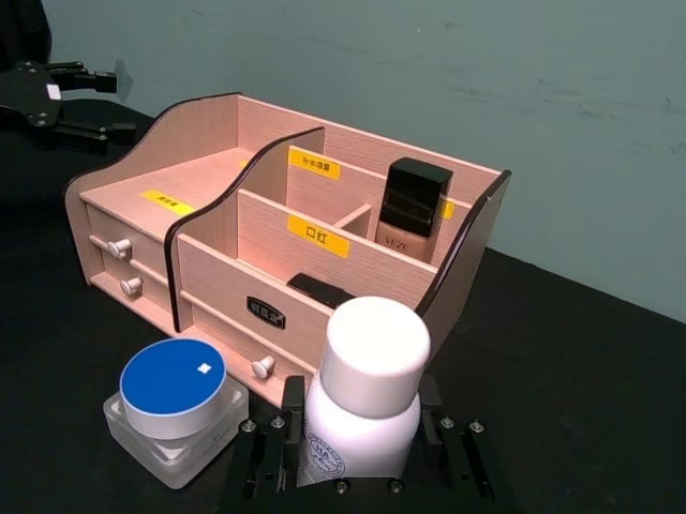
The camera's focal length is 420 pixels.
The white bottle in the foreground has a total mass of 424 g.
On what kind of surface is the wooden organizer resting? A plain black surface
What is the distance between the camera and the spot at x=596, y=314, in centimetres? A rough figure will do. around 41 cm
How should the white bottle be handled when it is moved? It should be gripped firmly around its body and kept upright, without relying on the cap.
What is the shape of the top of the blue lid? Round and flat
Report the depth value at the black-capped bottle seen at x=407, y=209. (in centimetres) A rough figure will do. around 27 cm
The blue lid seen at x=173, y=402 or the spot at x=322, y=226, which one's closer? the blue lid seen at x=173, y=402
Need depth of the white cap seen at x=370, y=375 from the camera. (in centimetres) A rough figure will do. around 12 cm
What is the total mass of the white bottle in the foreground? The total mass of the white bottle is 424 g.
